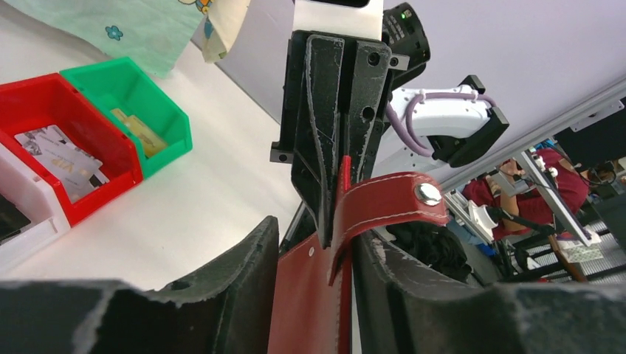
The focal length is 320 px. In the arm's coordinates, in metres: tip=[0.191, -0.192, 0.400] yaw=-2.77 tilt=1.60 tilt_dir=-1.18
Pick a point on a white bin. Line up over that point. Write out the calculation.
White bin: at (26, 191)
Going straight down, the gripper lands at: (314, 217)
Error right in the picture ≈ -0.161 m
Error up in the picture ≈ 0.146 m
Picture right, in the arm's axes = (cos(yaw), sin(yaw)) = (cos(-2.77), sin(-2.77)) = (-0.932, -0.363)
Picture up, in the arm's axes = (-sin(yaw), cos(yaw)) = (0.363, -0.932)
Move = error right × picture right + error up × picture up = -0.161 × (-0.932, -0.363) + 0.146 × (0.363, -0.932) = (0.203, -0.078) m
Goal = tip + move = (0.191, -0.192) + (0.203, -0.078) = (0.394, -0.270) m
Distance to move = √(0.203² + (-0.078)²) = 0.217 m
Lined up to begin with (within 0.02 m)? 0.217 ≥ 0.02, so no
